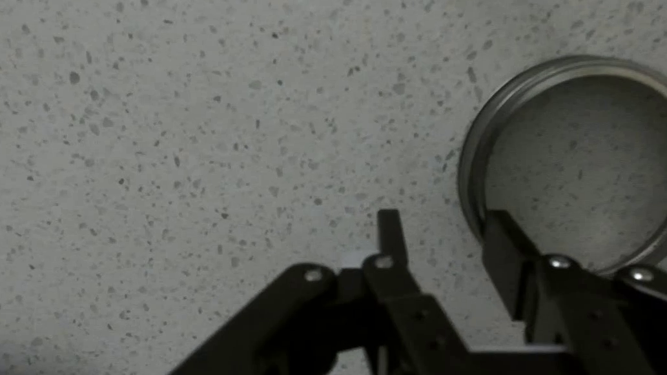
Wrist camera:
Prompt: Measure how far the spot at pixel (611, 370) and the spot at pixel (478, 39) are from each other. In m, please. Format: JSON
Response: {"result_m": 0.128}

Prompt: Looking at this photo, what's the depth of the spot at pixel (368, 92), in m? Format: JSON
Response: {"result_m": 0.179}

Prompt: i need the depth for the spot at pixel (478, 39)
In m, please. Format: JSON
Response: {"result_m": 0.172}

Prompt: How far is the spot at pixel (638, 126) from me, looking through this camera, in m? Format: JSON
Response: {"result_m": 0.176}

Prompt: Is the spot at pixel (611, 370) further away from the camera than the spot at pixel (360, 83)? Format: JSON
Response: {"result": false}

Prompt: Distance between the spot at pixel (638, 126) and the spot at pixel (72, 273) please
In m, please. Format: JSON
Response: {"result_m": 0.234}

